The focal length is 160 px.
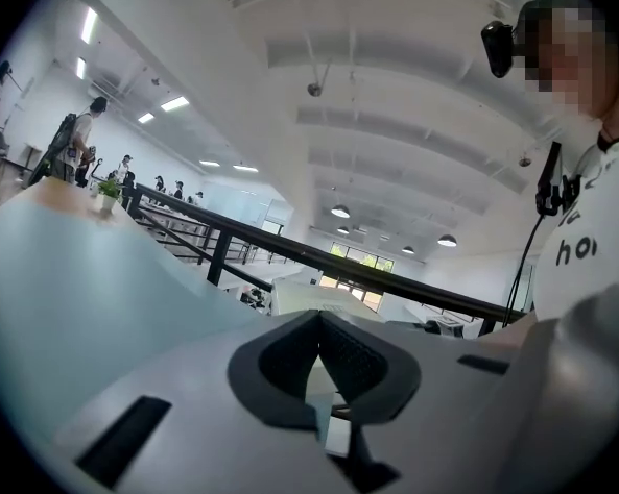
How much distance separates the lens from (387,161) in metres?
3.308

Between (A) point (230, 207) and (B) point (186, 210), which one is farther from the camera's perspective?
(A) point (230, 207)

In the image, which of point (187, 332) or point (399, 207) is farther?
point (399, 207)

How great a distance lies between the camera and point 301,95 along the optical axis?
2334 mm

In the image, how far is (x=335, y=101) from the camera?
90.45 inches

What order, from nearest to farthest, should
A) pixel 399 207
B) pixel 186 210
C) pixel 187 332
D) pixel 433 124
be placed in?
pixel 187 332
pixel 186 210
pixel 433 124
pixel 399 207

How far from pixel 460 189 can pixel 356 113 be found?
3302 millimetres

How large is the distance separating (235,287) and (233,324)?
2.916m

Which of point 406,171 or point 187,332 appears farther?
point 406,171

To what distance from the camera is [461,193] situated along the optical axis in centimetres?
303.3

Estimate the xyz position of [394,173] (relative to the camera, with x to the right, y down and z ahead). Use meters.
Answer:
(2.271, -1.977, 3.644)

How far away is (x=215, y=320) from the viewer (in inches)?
14.02

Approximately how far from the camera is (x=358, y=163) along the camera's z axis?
3776mm

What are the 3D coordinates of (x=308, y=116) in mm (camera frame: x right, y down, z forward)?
(-55, -2908, 2853)

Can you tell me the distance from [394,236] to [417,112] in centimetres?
496.8

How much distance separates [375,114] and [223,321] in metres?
3.679

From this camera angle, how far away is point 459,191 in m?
3.012

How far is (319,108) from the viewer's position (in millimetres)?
2579

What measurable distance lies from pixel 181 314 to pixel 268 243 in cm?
42.8

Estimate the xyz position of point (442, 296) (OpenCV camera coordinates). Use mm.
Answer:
(511, 201, 487)

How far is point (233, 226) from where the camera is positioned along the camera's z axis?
2.366ft

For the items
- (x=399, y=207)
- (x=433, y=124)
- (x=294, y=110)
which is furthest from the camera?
(x=399, y=207)

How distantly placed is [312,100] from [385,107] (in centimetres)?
143.9
